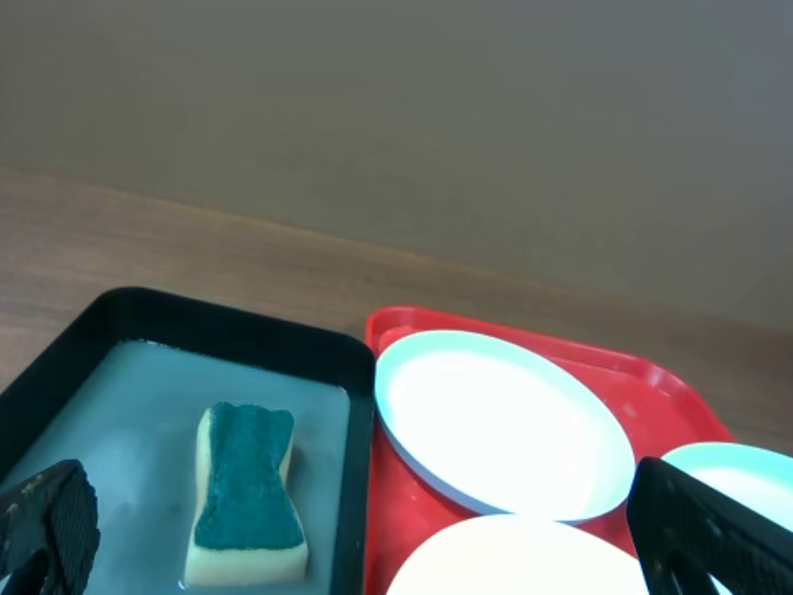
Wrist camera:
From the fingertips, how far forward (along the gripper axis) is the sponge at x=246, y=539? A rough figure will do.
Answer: 9 centimeters.
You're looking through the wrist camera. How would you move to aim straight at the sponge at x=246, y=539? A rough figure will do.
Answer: Left by 5 centimeters / down by 13 centimeters.
